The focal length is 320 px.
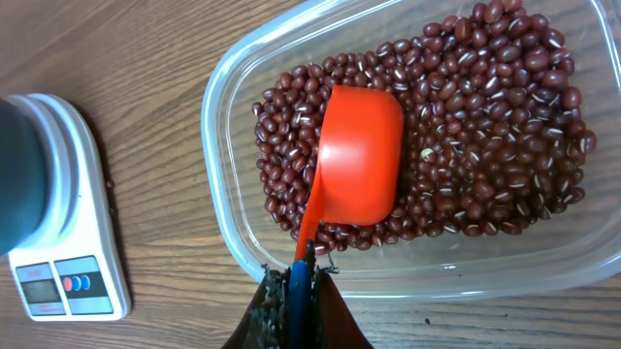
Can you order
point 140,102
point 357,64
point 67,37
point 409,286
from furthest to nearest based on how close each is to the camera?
1. point 67,37
2. point 140,102
3. point 409,286
4. point 357,64

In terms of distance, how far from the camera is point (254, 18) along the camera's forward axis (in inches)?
8.57

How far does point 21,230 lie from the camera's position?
25.0 cm

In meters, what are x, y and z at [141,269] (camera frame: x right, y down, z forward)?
(-0.148, 0.085, 0.278)

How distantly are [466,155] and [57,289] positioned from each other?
1.224ft

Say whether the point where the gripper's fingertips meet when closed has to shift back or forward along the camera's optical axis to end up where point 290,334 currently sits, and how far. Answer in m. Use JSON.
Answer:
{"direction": "back", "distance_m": 0.033}

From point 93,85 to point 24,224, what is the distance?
0.436 ft

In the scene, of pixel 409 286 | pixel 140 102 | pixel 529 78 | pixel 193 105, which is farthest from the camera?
pixel 140 102

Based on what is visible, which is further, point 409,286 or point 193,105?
point 193,105

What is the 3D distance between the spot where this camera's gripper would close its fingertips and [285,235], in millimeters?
122

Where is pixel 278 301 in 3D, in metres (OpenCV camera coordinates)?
(-0.007, 0.029, 0.071)

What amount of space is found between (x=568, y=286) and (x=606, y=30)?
0.394 ft

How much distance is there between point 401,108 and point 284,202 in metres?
0.073

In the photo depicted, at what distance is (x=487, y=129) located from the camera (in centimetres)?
12.7

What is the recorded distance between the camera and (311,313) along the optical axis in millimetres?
75

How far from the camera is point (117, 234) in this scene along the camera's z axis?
288 mm

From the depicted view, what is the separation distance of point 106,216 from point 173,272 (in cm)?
8.0

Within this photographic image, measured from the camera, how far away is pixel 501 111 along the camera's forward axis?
12.2cm

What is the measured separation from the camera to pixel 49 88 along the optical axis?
1.060ft

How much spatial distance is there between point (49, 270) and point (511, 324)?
38.3 centimetres

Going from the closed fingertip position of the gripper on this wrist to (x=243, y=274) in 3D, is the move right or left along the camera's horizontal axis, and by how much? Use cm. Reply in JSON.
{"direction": "left", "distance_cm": 4.8}

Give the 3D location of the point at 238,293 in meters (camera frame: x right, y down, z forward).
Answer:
(-0.052, 0.090, 0.235)

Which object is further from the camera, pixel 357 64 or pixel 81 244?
pixel 81 244

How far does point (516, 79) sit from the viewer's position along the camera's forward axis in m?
0.119

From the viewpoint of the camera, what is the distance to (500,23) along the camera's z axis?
0.386 ft

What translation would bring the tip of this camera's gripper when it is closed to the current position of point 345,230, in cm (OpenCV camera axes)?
(1.8, -0.7, 5.7)

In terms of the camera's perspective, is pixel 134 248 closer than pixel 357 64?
No
